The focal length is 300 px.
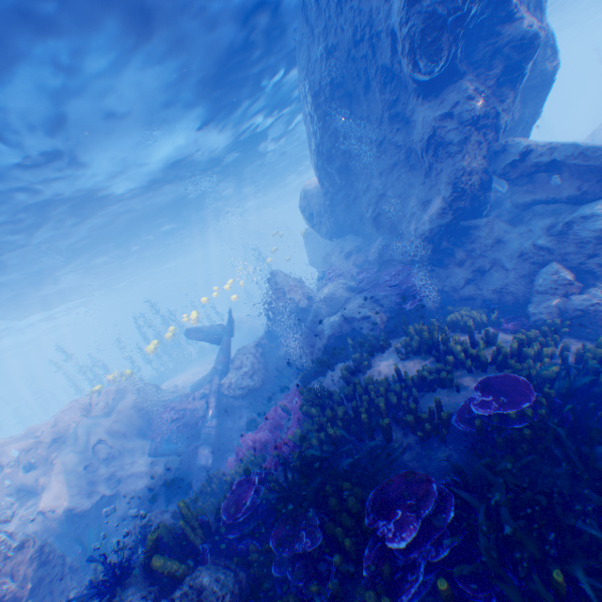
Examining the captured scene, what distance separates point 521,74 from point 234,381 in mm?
14323

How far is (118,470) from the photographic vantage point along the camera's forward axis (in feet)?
39.1

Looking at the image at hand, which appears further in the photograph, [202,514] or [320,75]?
[320,75]

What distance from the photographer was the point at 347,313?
37.5 feet

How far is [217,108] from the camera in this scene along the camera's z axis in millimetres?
13477

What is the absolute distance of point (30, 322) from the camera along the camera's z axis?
119 feet

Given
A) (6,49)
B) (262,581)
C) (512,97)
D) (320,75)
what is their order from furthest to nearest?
(320,75)
(512,97)
(6,49)
(262,581)

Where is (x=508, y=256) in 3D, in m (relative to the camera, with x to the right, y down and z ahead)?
(6.54, -1.41, 9.48)

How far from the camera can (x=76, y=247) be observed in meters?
20.7

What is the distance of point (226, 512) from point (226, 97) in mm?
14817

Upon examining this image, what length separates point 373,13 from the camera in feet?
27.8

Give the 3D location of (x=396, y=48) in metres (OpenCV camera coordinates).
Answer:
(2.71, -7.16, 8.54)

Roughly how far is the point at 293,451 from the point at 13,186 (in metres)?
13.8

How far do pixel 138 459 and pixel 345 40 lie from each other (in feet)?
56.5

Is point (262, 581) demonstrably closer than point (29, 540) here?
Yes

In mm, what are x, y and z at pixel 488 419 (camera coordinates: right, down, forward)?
(3266, 2054, 5238)

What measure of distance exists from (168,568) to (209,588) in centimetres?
62

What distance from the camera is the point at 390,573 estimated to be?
3.78 meters

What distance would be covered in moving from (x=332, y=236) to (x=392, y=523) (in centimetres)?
1530

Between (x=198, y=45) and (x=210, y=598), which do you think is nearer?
(x=210, y=598)

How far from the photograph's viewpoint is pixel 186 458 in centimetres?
1238

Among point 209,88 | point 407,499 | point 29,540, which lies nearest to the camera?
point 407,499

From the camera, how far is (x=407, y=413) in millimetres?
6559
